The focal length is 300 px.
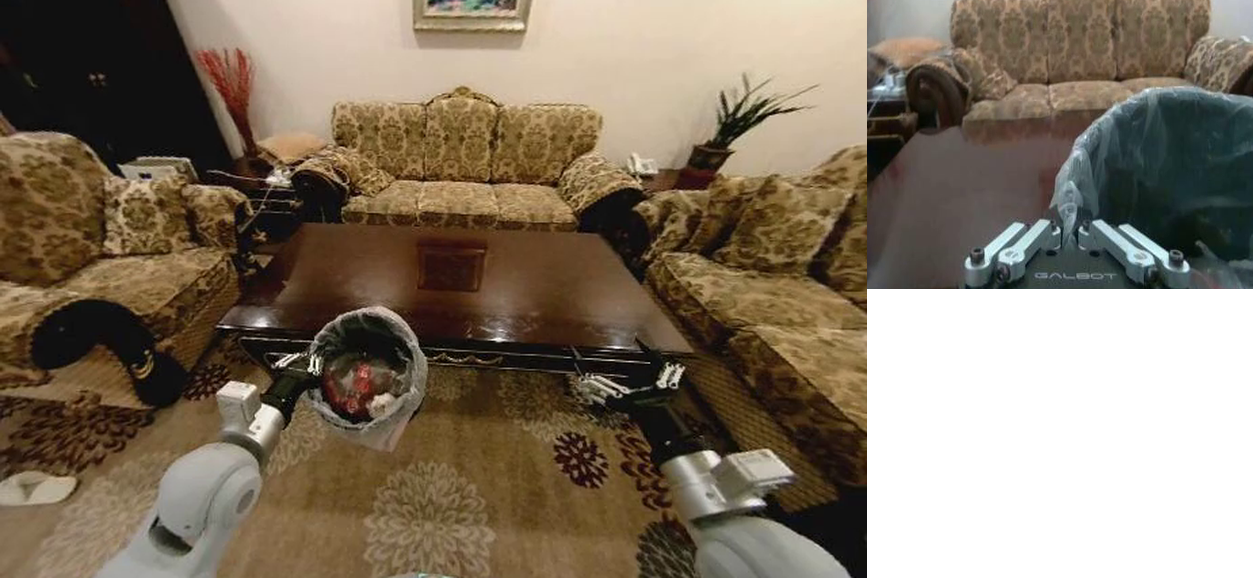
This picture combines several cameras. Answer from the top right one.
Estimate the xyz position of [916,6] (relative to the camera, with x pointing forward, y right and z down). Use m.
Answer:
(2.442, -1.232, -0.894)

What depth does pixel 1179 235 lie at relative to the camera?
0.934ft

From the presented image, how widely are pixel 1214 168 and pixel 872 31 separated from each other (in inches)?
115.06

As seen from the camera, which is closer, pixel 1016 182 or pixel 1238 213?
pixel 1238 213

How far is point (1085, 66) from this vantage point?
7.561 feet

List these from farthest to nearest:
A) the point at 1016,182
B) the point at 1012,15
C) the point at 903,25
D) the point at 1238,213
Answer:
the point at 903,25
the point at 1012,15
the point at 1016,182
the point at 1238,213

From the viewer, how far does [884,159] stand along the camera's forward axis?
1862 mm

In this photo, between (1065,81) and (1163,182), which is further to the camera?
(1065,81)

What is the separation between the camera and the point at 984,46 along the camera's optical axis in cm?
223.6

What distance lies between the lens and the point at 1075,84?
2220 mm

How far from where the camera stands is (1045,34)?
228.5 centimetres

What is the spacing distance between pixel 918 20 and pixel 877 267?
2245 mm

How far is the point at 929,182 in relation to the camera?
3.136 feet

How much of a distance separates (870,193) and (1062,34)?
1.706 metres

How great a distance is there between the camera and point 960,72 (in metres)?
1.841

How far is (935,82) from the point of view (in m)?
1.714

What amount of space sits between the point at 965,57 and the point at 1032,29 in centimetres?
60.3

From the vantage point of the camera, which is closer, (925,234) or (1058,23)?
(925,234)

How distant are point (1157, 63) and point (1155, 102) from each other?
87.58 inches

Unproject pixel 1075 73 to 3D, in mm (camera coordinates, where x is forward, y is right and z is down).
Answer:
(2303, 123, -419)

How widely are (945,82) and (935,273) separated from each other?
1.265 m

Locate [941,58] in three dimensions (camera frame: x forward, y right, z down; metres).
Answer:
(1.807, -0.745, -0.406)

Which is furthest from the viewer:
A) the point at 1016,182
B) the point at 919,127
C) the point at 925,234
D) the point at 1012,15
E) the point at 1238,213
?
the point at 1012,15
